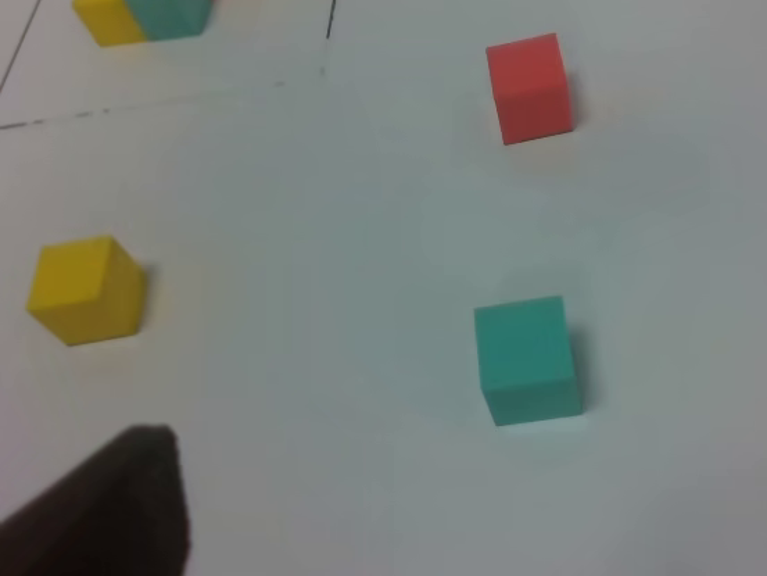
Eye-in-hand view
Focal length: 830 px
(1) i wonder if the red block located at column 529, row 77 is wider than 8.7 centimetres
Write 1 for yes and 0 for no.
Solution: 0
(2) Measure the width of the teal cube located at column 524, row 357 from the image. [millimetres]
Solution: Just about 39 millimetres.
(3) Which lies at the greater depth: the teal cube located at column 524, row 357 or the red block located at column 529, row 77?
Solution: The red block lies farther out.
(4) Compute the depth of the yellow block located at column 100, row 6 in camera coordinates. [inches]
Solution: The camera is 22.7 inches from the yellow block located at column 100, row 6.
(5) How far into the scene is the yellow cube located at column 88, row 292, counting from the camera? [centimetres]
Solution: 41.2 centimetres, roughly.
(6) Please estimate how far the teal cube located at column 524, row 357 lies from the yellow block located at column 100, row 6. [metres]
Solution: Looks like 0.409 metres.
